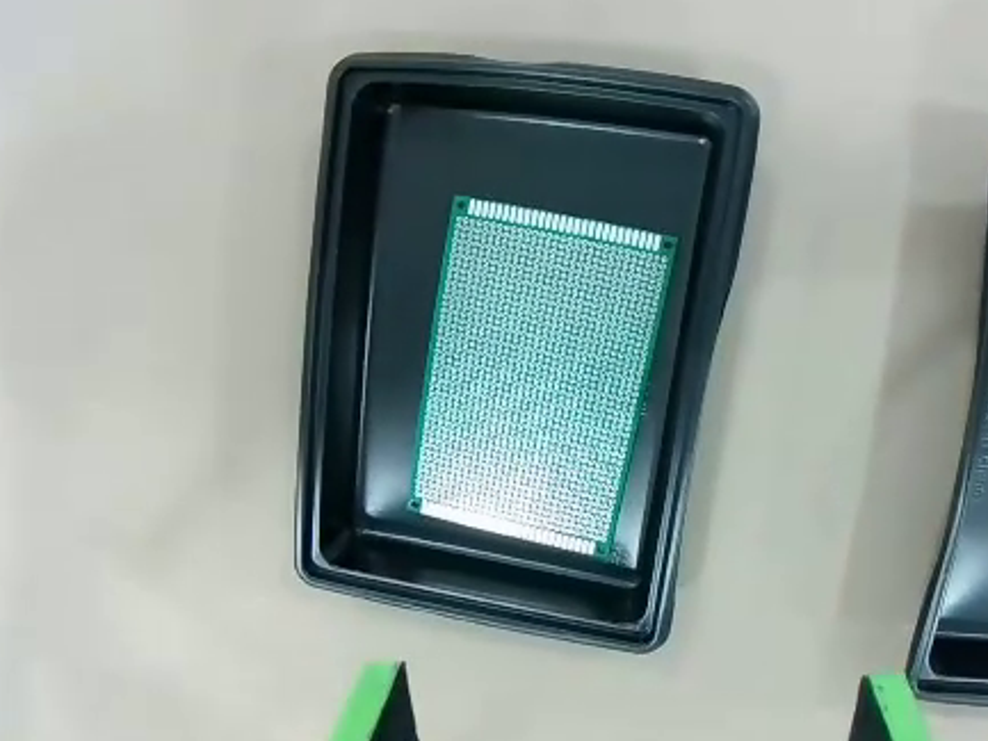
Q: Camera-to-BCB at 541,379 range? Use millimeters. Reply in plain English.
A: Close to 288 mm.
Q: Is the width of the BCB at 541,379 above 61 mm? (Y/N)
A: Y
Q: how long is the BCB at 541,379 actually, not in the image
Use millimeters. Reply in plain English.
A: I make the BCB at 541,379 about 120 mm.
